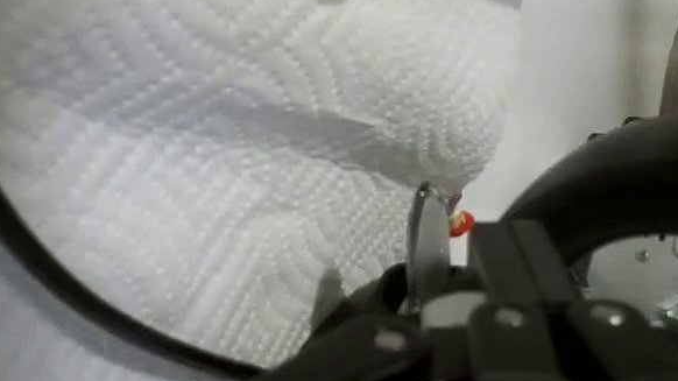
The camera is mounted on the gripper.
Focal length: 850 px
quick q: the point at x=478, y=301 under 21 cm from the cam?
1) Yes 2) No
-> 1)
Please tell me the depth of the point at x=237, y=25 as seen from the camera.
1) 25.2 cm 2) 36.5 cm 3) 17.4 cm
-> 3)
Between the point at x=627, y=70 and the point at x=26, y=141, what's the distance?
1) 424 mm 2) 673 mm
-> 1)
